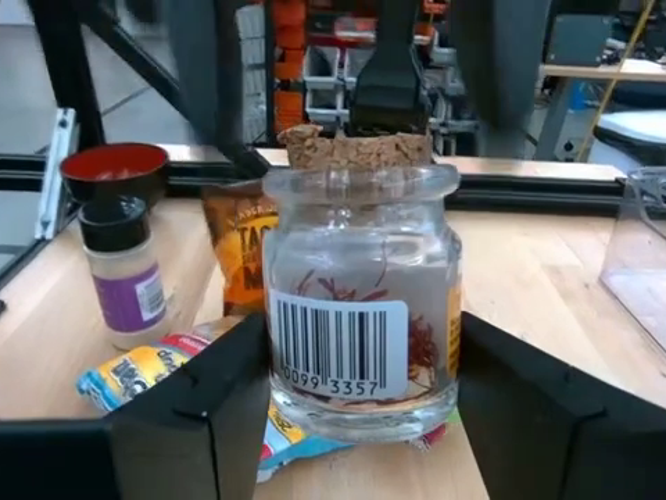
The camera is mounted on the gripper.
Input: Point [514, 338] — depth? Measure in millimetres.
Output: 89 millimetres or so.
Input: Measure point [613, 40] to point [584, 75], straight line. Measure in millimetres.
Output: Best guess: 303 millimetres.
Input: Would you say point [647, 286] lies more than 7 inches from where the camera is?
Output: Yes.
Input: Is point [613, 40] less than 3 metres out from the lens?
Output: Yes.
